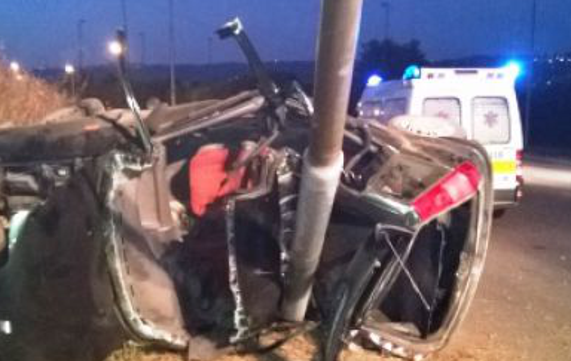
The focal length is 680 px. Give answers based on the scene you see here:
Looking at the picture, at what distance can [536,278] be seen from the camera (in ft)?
22.6

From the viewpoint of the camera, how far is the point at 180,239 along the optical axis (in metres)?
3.97

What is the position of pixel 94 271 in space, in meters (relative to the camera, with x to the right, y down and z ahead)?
(-0.92, 0.44, 3.20)

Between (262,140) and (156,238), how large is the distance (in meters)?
0.84

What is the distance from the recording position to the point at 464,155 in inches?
157

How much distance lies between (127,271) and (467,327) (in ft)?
9.94

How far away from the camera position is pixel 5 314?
3.12 metres

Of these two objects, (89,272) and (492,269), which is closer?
(89,272)

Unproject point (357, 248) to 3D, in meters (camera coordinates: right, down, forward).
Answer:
(0.40, 0.38, 3.83)

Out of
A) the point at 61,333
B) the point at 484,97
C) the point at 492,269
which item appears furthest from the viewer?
the point at 484,97

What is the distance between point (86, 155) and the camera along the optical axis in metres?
3.51

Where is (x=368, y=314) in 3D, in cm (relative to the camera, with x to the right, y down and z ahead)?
(45, 74, 379)

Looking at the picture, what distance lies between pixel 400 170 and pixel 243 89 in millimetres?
1330

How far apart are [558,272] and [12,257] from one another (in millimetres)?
5710

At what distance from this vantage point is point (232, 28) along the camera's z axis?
3797 millimetres

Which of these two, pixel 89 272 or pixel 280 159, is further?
pixel 280 159

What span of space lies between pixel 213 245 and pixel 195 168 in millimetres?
503

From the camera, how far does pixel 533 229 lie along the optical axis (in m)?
9.58

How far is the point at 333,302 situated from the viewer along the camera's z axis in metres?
3.69

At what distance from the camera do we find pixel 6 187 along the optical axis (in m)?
3.96

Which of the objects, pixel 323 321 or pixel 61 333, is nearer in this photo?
pixel 61 333

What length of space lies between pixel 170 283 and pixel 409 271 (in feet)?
4.93

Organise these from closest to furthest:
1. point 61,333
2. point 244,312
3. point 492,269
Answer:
point 61,333
point 244,312
point 492,269
